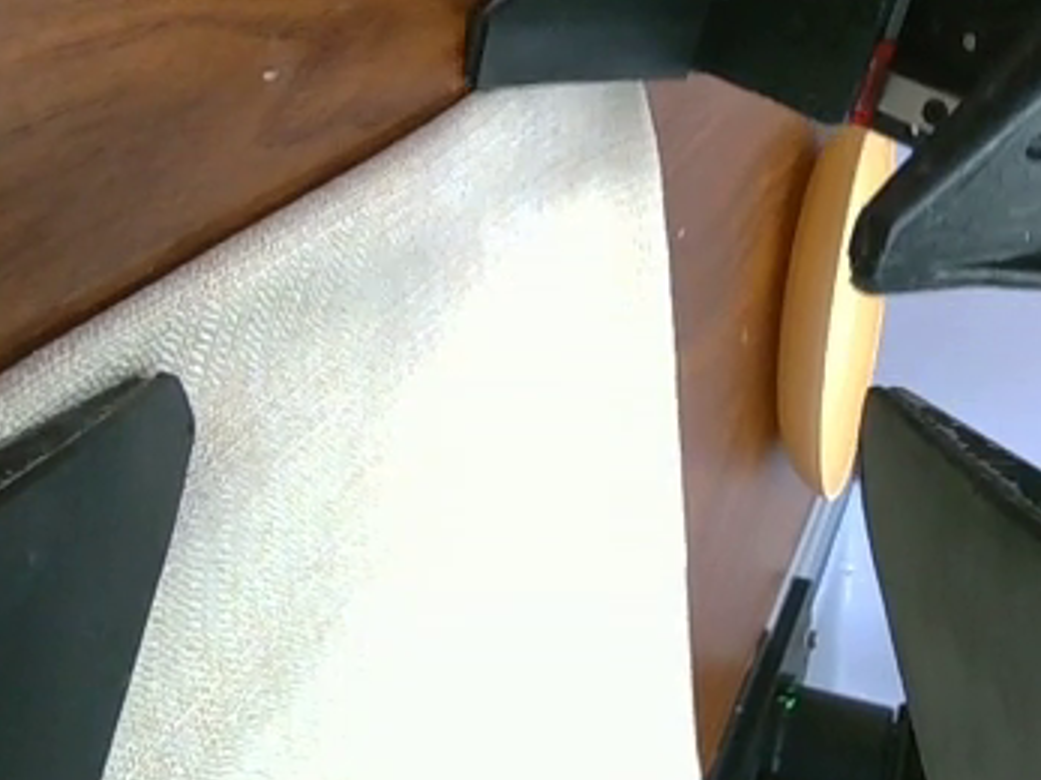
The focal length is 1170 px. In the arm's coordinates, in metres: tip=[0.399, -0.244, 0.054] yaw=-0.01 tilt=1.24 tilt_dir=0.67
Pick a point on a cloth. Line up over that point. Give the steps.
Cloth: pixel (412, 709)
Spot straight below the gripper: (237, 361)
Error right in the image ≈ 0.048 m
Error up in the image ≈ -0.087 m
Image right, in the arm's axes = (cos(yaw), sin(yaw)) = (cos(-0.01), sin(-0.01)) = (1.000, -0.010)
Image up, in the arm's axes = (-sin(yaw), cos(yaw)) = (0.010, 1.000)
Move = error right × image right + error up × image up = 0.048 × (1.000, -0.010) + (-0.087) × (0.010, 1.000) = (0.047, -0.087) m
Goal = tip + move = (0.399, -0.244) + (0.047, -0.087) = (0.446, -0.331) m
Length of the move = √(0.047² + (-0.087)²) = 0.099 m
Lined up to begin with (within 0.02 m)? 0.099 ≥ 0.02, so no
